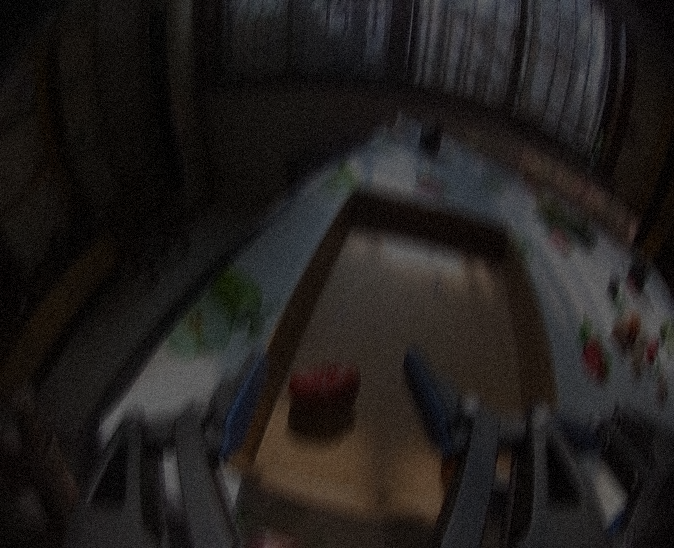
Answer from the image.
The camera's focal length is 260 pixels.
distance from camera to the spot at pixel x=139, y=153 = 1.118 m
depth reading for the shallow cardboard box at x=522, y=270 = 0.218 m
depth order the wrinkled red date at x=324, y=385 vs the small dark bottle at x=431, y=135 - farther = the small dark bottle
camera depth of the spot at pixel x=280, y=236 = 0.249 m
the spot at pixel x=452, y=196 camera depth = 0.380 m
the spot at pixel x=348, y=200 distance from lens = 0.275 m
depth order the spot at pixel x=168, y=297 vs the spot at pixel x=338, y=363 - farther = the spot at pixel x=168, y=297
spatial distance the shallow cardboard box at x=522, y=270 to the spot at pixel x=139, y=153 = 1.874 m
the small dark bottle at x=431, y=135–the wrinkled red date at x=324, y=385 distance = 0.614 m
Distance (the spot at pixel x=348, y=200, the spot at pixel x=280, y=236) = 0.087 m
